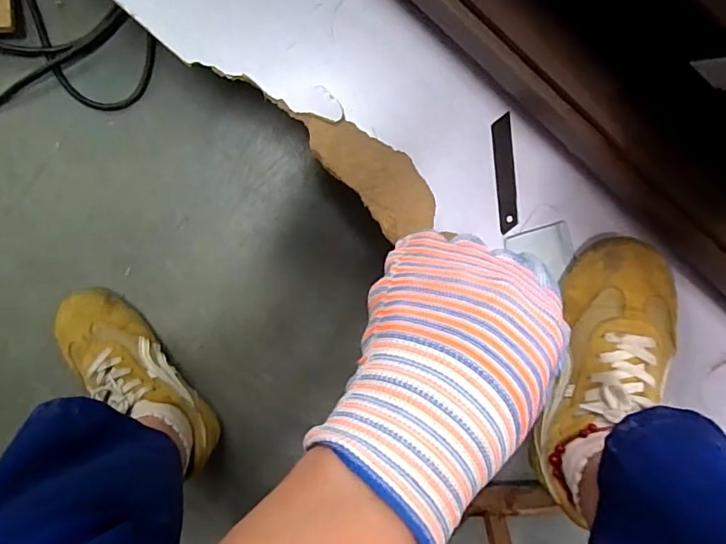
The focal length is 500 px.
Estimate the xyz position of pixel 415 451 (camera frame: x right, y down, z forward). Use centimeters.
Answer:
(1.7, 6.0, 17.4)

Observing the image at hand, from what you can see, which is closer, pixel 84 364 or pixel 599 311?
pixel 599 311

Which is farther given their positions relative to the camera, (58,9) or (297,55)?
(58,9)

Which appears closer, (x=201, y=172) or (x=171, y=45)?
(x=171, y=45)

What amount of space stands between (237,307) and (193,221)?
11.8 cm

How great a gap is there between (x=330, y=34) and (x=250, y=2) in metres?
0.072

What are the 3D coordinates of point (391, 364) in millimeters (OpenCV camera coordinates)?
(10, 35, 194)

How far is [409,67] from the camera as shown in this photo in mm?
422

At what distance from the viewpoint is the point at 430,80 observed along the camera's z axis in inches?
16.78

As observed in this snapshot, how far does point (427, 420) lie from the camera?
0.181 metres

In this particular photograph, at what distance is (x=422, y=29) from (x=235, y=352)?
423 mm

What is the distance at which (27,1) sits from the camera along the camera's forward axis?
532 mm

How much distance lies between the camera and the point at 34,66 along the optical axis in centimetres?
54.3

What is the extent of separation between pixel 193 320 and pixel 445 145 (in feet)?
1.224

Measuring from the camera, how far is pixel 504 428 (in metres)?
0.191

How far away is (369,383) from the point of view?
0.192 metres

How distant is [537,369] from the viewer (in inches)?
7.95

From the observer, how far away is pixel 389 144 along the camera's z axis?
430 mm

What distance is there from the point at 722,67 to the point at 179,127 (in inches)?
19.45

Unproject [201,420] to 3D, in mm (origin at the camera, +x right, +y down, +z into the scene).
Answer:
(-190, 174, 589)

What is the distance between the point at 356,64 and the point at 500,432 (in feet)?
1.082
